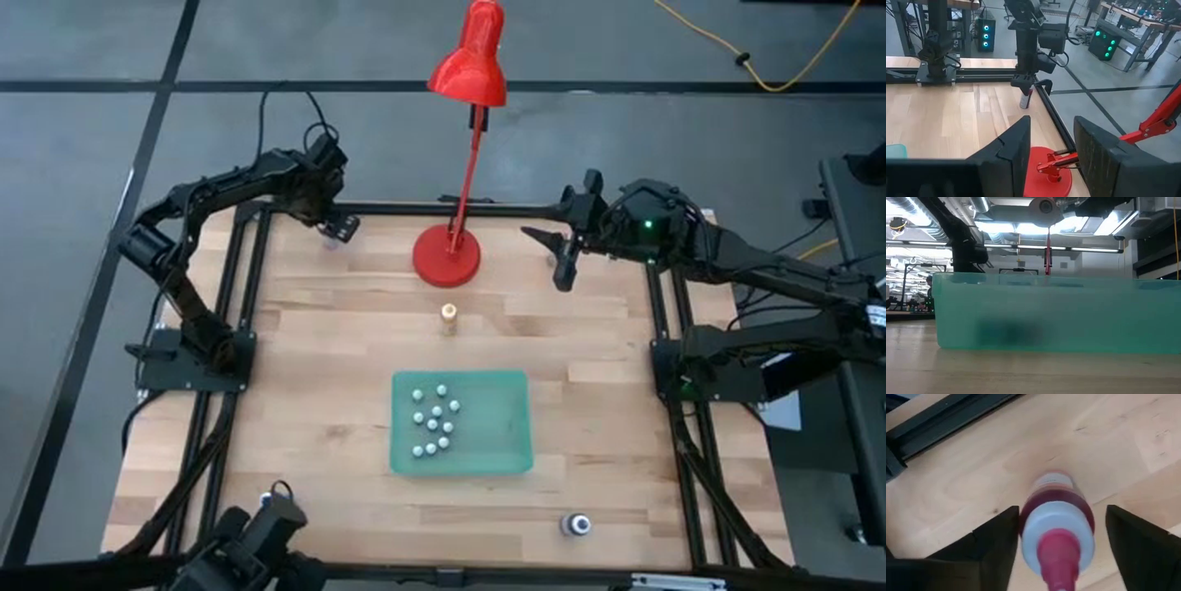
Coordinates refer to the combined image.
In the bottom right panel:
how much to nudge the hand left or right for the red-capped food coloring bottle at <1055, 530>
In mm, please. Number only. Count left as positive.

6

